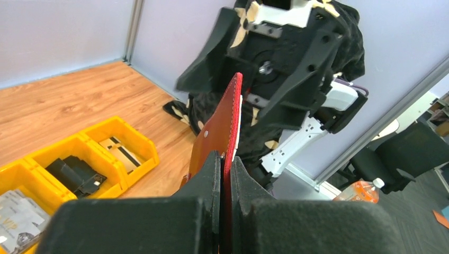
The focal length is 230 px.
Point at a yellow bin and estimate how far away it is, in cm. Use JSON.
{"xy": [113, 127], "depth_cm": 65.6}
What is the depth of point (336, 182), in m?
2.45
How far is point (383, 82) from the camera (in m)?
0.73
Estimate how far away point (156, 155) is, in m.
0.65
